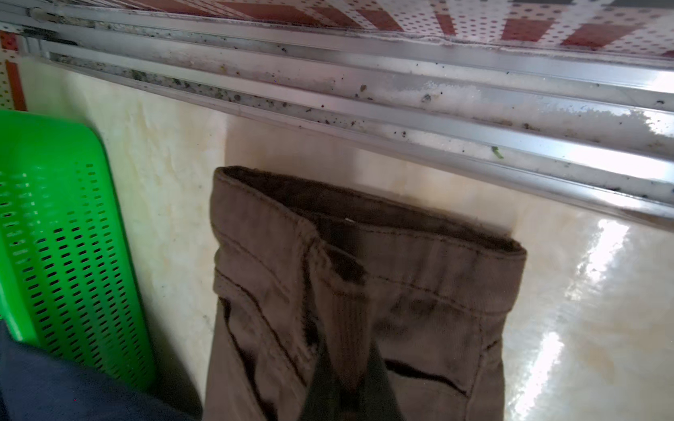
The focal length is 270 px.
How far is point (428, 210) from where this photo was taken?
0.503ft

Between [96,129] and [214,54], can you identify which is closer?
[214,54]

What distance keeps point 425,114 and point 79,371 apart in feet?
1.086

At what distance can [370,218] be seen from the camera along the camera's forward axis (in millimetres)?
163

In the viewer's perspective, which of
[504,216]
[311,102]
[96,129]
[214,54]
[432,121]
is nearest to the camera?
[504,216]

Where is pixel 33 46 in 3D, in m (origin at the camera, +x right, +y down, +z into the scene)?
(-0.344, -0.174, 0.307)

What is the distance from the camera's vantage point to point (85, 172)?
0.851ft

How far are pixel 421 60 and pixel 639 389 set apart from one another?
0.202 metres

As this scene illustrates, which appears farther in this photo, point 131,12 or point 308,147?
point 131,12

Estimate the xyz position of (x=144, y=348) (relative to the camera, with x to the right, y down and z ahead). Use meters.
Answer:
(-0.232, 0.155, 0.336)

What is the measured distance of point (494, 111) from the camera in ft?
0.547

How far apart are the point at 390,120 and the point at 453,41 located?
0.204ft

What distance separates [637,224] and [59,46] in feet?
1.632

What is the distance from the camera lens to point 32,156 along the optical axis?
22.2 centimetres

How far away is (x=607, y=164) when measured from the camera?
130 millimetres

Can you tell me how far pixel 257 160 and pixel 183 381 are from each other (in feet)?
0.947

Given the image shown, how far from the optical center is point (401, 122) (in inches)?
6.59

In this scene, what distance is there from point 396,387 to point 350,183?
0.398ft

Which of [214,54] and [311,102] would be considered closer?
[311,102]

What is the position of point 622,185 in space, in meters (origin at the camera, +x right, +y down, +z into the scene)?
(0.144, -0.012, 0.132)

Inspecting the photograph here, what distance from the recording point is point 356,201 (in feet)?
0.540

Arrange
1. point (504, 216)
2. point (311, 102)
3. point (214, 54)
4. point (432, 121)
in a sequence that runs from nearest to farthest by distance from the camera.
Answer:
point (504, 216) < point (432, 121) < point (311, 102) < point (214, 54)

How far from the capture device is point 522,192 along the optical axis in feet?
0.432
